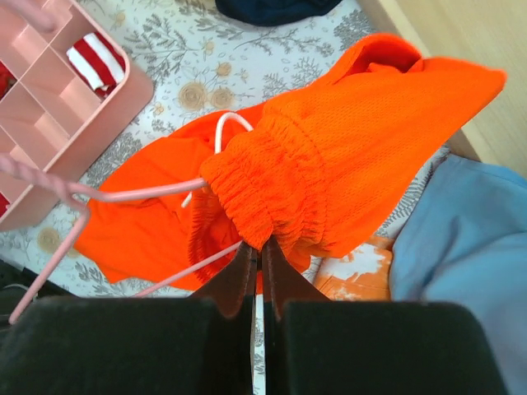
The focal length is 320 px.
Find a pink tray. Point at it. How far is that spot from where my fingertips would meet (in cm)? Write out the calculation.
Where the fingertips would meet: pixel (260, 242), depth ≈ 14.9 cm
Pink tray: pixel (37, 123), depth ≈ 46.2 cm
Ahead = object depth − fingertip depth = 46.2 − 14.9 = 31.3 cm
Right of the fingertips ≈ -32.6 cm
Down from the fingertips ≈ -13.1 cm
Straight-line distance = √(ahead² + right² + down²) = √(31.3² + (-32.6)² + (-13.1)²) = 47.1 cm
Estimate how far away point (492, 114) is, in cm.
38.4
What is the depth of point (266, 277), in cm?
9.7
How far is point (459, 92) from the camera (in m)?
0.153
